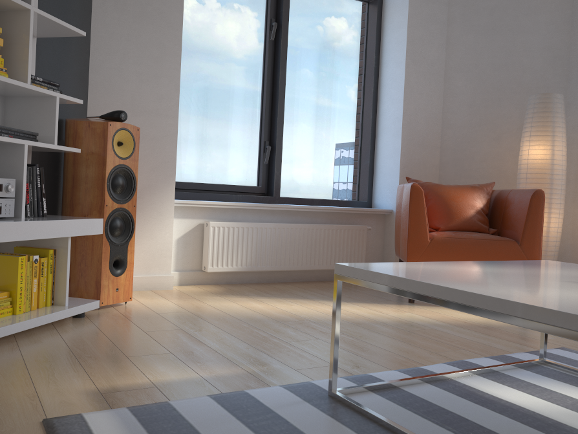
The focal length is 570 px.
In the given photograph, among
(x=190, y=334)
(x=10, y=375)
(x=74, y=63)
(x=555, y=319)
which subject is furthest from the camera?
(x=74, y=63)

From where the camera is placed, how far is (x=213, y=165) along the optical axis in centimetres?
446

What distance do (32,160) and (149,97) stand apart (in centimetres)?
93

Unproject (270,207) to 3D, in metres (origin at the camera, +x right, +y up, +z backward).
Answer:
(-0.14, 0.07, -4.29)

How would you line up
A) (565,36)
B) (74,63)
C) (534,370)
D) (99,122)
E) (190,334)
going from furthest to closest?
(565,36) → (74,63) → (99,122) → (190,334) → (534,370)

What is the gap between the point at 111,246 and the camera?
3083 mm

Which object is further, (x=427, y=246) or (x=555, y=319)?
(x=427, y=246)

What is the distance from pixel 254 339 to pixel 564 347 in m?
1.50

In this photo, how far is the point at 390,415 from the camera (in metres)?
1.74

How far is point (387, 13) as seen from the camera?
4998mm

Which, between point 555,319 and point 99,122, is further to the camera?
point 99,122

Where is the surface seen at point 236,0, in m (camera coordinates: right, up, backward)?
(-0.42, 1.70, -4.48)

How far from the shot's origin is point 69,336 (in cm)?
250

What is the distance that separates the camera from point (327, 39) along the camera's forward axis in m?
4.93

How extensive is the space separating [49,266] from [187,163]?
1.81 meters

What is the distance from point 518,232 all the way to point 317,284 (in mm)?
1501

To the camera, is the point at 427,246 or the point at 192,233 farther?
the point at 192,233

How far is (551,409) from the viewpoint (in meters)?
1.87

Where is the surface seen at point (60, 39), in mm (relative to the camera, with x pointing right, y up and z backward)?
(-1299, 1010, -3223)

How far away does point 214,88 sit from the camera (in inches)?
174

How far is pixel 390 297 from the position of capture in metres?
3.98

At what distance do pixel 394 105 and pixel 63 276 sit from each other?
3172 millimetres

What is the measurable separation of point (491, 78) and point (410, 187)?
5.85 ft
